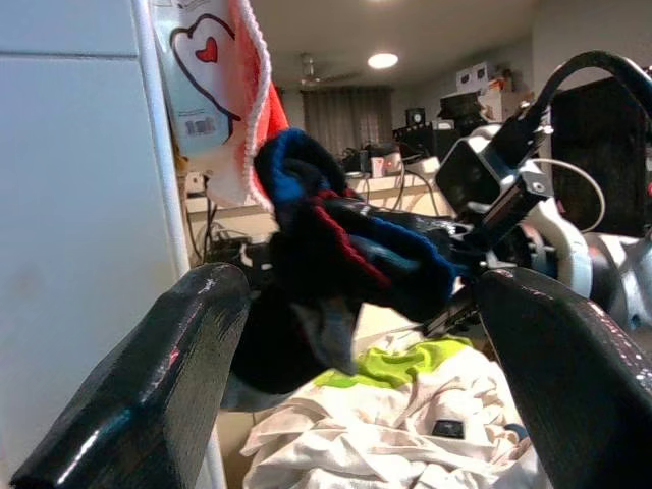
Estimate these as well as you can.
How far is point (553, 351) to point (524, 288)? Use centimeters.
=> 1.4
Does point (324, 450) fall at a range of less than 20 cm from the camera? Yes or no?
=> no
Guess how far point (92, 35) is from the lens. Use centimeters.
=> 27.7
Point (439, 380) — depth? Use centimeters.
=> 41.8
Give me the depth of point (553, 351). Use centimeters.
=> 7.4
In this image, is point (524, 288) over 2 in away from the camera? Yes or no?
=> yes
